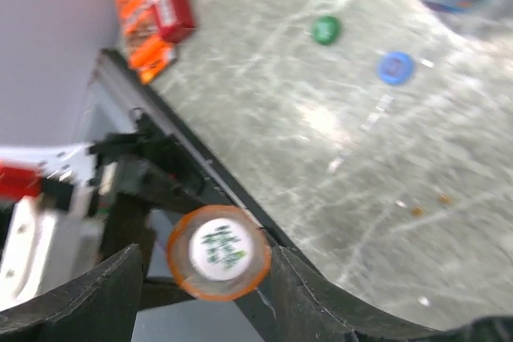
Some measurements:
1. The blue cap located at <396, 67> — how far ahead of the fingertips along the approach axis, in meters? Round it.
0.27 m from the fingertips.
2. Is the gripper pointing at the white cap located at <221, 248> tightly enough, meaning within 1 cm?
No.
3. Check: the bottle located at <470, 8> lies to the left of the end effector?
No.
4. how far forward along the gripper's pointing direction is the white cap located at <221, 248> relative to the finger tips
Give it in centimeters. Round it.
The white cap located at <221, 248>: 2 cm.
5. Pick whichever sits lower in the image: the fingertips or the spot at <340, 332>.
In the image, the spot at <340, 332> appears lower than the fingertips.
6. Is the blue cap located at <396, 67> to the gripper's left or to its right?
Right, that's it.
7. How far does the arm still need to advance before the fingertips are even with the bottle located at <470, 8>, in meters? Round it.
Estimated 0.27 m.
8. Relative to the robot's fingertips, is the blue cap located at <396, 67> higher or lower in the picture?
In the picture, the blue cap located at <396, 67> appears higher than the robot's fingertips.
